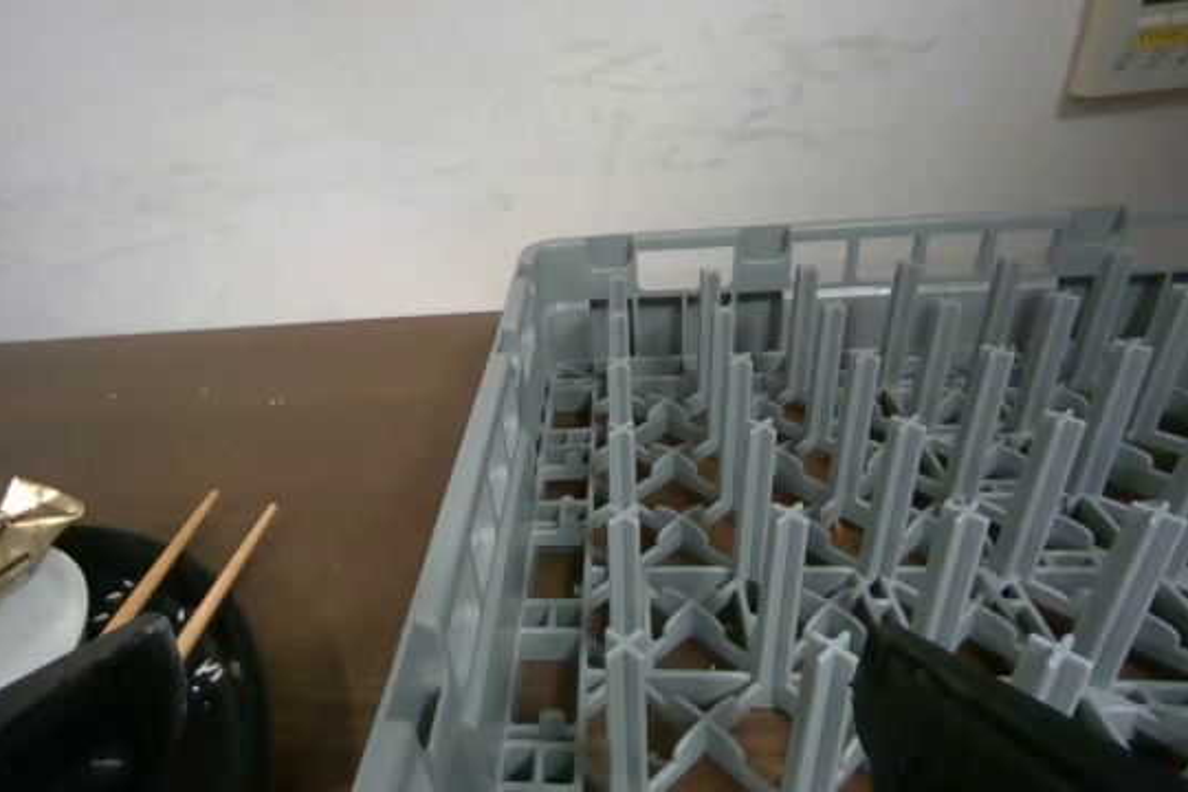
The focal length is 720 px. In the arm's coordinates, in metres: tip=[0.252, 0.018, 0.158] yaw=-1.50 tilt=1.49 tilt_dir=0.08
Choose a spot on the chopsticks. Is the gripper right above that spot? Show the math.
Chopsticks: at (223, 586)
Spot straight below the gripper: below the picture
Error right in the picture: about -0.155 m
Error up in the picture: about 0.183 m
Picture right, in the arm's axes = (cos(yaw), sin(yaw)) = (cos(-1.50), sin(-1.50)) = (0.071, -0.997)
Picture up, in the arm's axes = (-sin(yaw), cos(yaw)) = (0.997, 0.071)
Move = error right * picture right + error up * picture up = -0.155 * (0.071, -0.997) + 0.183 * (0.997, 0.071) = (0.171, 0.168) m
New position = tip + move = (0.252, 0.018) + (0.171, 0.168) = (0.423, 0.186) m
Length of the move = sqrt(0.171^2 + 0.168^2) = 0.240 m
Lined up (within 0.02 m)? 0.240 >= 0.02, so no
